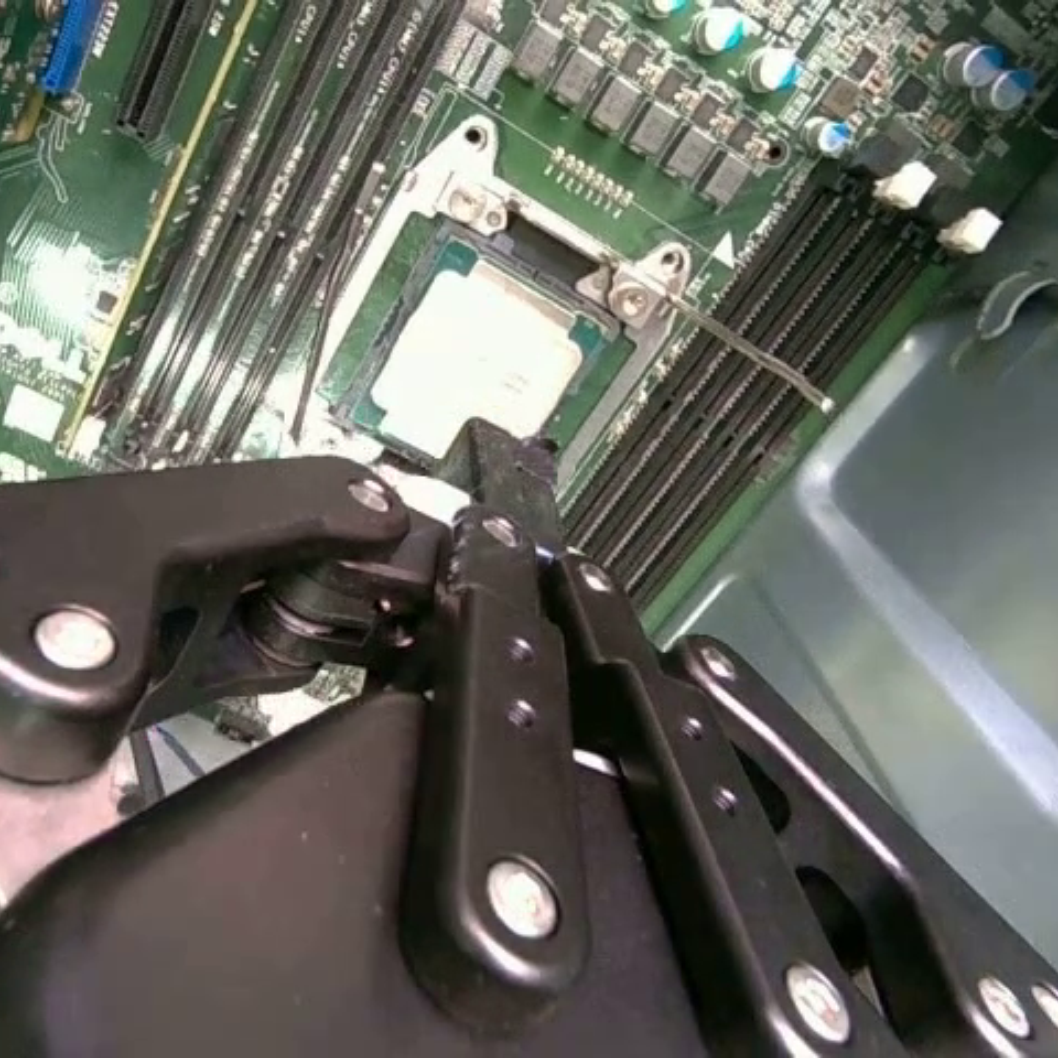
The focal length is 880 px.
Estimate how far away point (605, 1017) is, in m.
0.065
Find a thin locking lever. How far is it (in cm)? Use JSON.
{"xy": [781, 369], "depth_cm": 22.0}
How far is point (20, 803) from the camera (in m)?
0.066
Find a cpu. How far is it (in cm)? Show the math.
Pixel: (477, 360)
Edges: (428, 453), (526, 291)
Span in the image = sqrt((526 - 428)^2 + (453 - 291)^2) = 189 px
Real span ≈ 4.8 cm
Depth = focal length * real span / span in the image = 880 * 4.8 / 189 = 22.3 cm
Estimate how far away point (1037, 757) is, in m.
0.146
